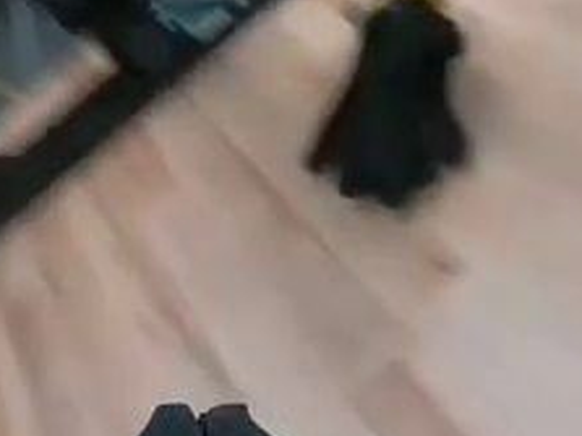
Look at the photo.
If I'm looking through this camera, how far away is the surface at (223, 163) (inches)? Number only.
23.8
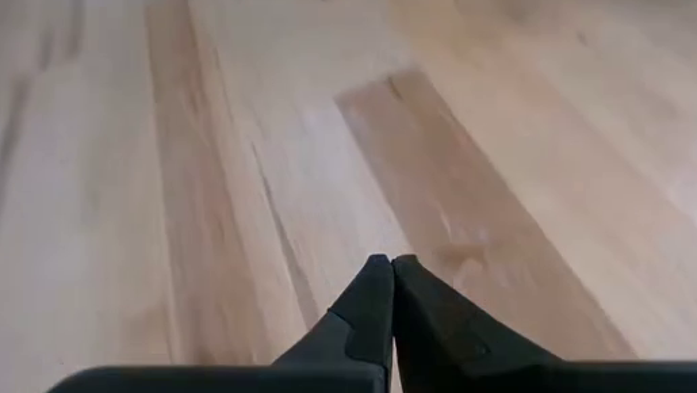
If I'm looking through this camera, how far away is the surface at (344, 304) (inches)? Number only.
3.0
